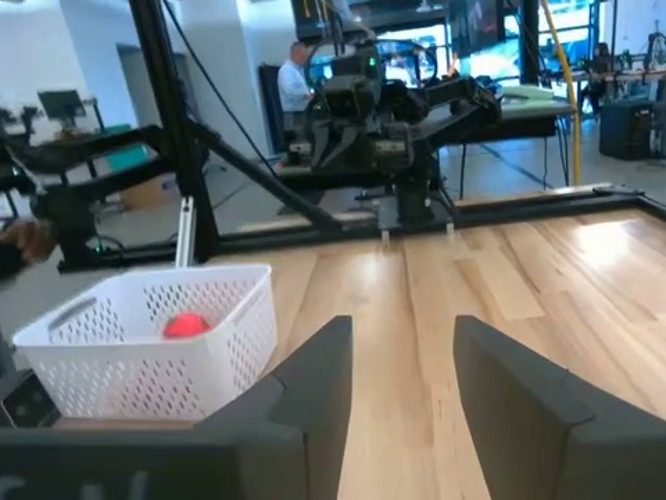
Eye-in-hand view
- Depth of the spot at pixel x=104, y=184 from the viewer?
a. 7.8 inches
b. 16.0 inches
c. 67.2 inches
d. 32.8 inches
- d.
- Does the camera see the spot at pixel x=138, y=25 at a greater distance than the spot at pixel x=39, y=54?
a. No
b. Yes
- a.
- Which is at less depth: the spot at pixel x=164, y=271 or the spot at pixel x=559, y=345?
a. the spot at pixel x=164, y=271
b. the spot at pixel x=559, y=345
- b.
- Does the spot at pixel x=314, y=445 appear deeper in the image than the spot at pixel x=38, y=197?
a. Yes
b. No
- b.
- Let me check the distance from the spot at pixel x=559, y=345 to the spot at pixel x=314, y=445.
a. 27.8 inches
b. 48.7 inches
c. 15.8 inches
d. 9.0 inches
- c.
